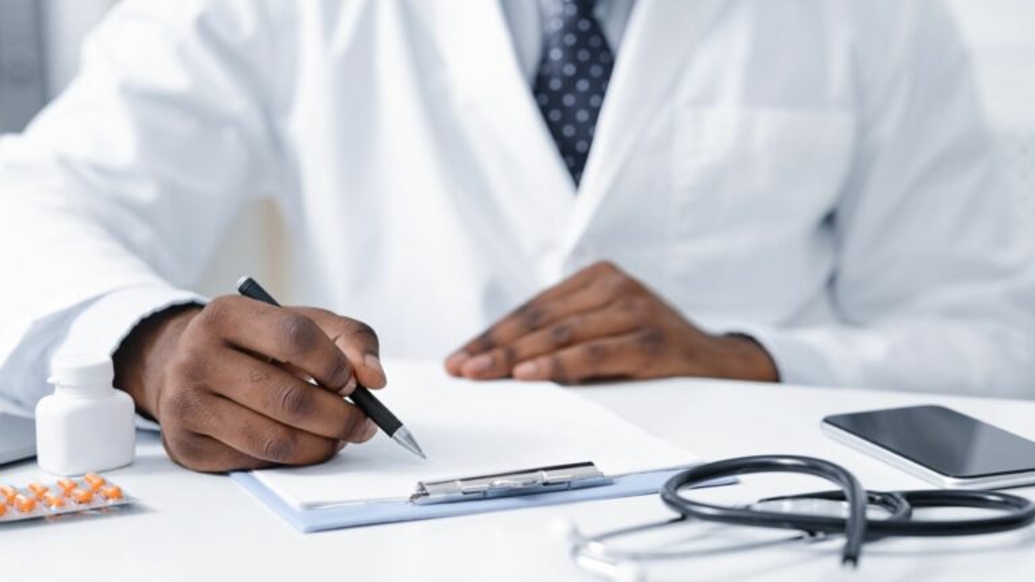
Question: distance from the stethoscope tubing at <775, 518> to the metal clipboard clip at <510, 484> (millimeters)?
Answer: 148mm

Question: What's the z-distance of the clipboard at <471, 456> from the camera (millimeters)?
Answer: 985mm

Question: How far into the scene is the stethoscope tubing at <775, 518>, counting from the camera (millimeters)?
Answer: 833mm

